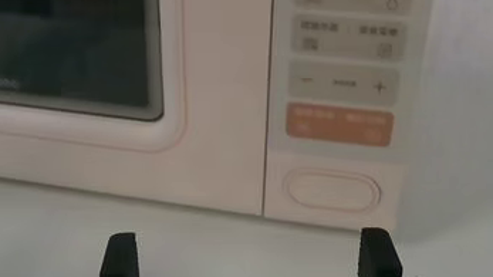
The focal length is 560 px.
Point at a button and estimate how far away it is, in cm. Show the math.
Pixel: (318, 189)
Endpoints: (284, 186), (380, 195)
Size in pixels = √((380 - 284)² + (195 - 186)²) = 96 px
Actual size ≈ 5.7 cm
Distance from the camera = focal length · actual size / size in pixels = 560 · 5.7 / 96 = 33.2 cm
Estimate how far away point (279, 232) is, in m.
0.360
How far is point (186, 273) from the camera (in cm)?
32.8
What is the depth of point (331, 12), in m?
0.287
